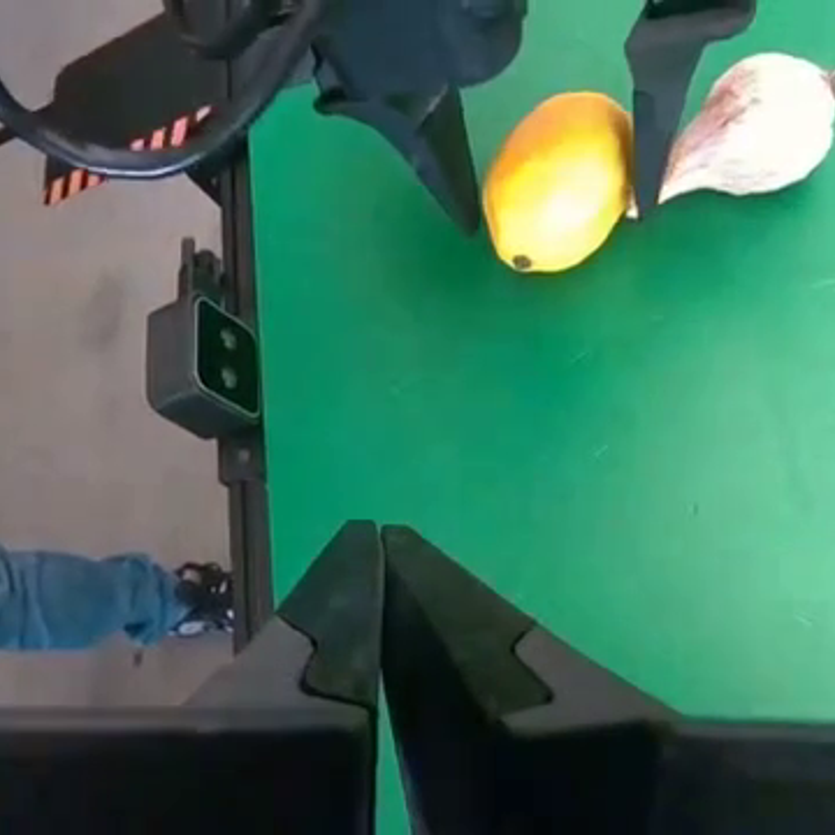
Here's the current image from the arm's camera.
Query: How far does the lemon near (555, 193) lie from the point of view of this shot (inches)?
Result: 9.7 inches.
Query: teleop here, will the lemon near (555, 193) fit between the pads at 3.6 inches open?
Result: Yes.
